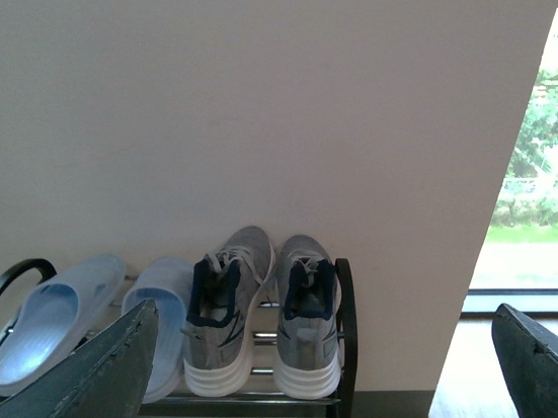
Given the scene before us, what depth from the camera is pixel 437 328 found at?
29.56 inches

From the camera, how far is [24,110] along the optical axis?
55.8 centimetres

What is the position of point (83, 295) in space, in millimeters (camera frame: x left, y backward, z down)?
(262, -542, 116)

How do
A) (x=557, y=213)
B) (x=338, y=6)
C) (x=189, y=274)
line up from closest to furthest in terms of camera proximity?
(x=338, y=6), (x=189, y=274), (x=557, y=213)

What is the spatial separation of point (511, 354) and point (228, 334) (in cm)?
38.6

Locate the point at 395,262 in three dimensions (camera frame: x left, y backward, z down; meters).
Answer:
(-0.195, -0.665, 0.090)

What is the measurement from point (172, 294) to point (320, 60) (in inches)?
14.10

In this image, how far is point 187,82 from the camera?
527mm

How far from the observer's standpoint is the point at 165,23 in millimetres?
493

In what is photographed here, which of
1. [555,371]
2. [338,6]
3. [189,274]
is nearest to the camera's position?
[555,371]

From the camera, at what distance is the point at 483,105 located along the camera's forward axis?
52.6cm

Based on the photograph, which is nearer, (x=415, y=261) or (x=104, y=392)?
(x=104, y=392)

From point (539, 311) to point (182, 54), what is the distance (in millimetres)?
1245

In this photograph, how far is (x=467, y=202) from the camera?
1.980ft

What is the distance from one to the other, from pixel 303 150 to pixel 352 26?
6.65 inches

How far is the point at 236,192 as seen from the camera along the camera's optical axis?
0.61 meters

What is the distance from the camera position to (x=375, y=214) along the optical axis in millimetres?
618

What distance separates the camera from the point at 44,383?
0.230 ft

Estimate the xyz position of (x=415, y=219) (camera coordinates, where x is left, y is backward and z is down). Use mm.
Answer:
(-213, -621, 16)

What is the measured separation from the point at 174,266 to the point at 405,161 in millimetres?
367

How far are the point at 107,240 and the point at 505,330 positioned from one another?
2.158ft

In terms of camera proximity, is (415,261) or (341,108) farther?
(415,261)

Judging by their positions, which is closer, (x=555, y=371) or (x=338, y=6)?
(x=555, y=371)
